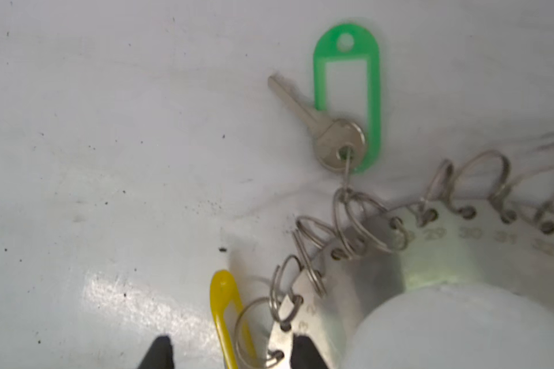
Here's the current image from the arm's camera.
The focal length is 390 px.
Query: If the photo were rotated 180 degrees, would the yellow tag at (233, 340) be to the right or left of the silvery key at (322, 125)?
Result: right
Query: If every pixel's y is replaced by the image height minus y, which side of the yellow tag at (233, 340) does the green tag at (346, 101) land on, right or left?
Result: right
